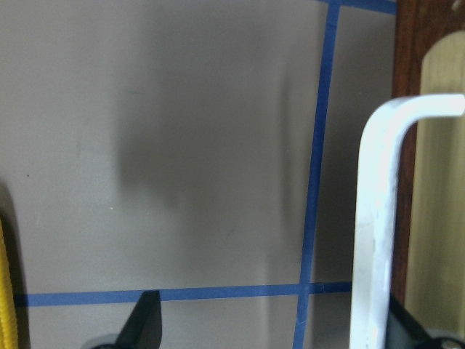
Vertical offset of the white metal handle at (378, 217) w.r.t. gripper axis, tool frame. up: 43 mm
How far sideways must you move the gripper to be aligned with the white metal handle at (378, 217)? right: 45 mm
